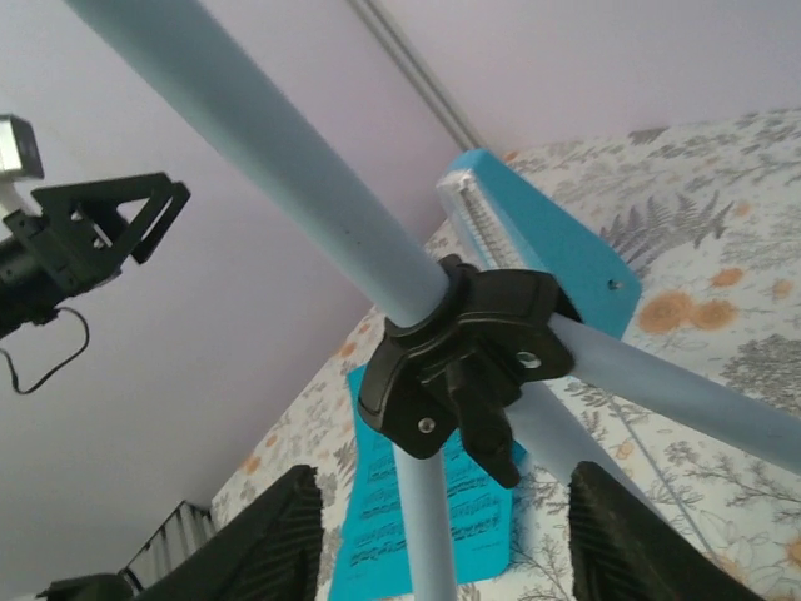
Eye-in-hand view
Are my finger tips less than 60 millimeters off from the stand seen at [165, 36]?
no
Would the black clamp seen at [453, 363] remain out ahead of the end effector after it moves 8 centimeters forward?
no
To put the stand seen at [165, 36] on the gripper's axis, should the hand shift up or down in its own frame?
up
